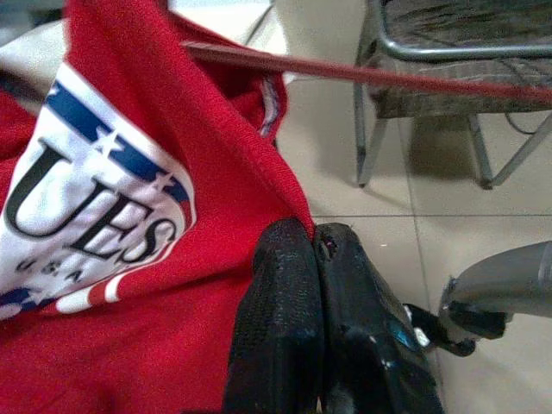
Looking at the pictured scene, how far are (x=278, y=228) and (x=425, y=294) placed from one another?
89.3cm

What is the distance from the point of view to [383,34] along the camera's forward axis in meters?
0.696

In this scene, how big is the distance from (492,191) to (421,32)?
515mm

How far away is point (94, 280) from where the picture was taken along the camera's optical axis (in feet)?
0.585

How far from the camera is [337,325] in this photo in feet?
0.197

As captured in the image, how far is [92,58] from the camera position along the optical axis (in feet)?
0.422

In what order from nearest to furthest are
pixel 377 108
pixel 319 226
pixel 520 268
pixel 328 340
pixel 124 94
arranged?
pixel 328 340
pixel 319 226
pixel 124 94
pixel 520 268
pixel 377 108

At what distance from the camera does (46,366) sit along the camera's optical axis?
0.179 meters

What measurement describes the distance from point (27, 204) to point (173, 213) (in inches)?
2.49

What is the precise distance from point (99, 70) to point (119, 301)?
110 millimetres

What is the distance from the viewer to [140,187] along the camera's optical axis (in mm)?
166

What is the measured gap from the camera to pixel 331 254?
7.4 cm

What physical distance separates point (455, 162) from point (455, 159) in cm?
1.2

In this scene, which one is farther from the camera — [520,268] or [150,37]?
[520,268]

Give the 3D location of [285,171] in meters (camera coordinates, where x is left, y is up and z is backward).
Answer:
(-0.002, 0.009, -0.088)

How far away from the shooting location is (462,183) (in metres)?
0.977

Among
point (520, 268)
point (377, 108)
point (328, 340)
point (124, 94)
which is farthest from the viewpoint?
point (377, 108)

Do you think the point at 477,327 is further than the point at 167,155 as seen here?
Yes

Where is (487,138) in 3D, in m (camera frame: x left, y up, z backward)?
(-0.624, 0.207, -1.028)

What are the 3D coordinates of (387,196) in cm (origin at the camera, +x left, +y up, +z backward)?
(-30.7, 3.2, -97.6)

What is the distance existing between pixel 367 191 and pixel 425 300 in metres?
0.323

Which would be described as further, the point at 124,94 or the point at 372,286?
the point at 124,94

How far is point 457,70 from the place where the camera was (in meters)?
0.659
